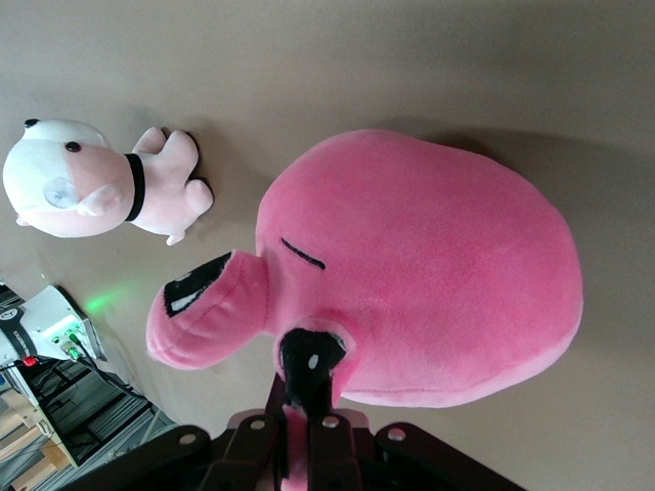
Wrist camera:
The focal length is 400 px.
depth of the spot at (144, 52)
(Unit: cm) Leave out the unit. 42.3
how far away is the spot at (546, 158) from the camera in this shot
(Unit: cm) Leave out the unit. 25.1
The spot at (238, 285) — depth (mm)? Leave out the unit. 176
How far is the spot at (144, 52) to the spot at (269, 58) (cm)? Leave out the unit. 17.9
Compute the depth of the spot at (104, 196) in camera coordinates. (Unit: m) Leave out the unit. 0.332
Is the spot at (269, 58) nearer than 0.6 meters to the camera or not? yes
